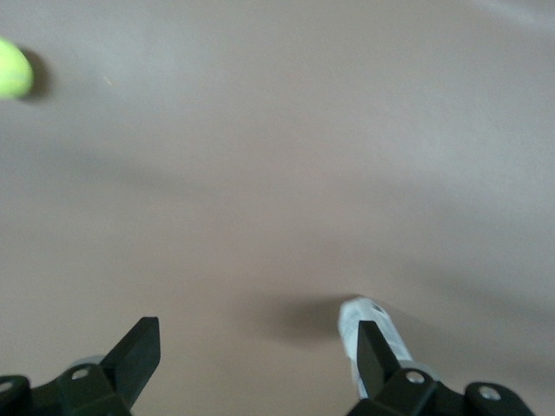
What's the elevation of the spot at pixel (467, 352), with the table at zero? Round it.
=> 0 centimeters
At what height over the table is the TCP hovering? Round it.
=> 33 centimeters
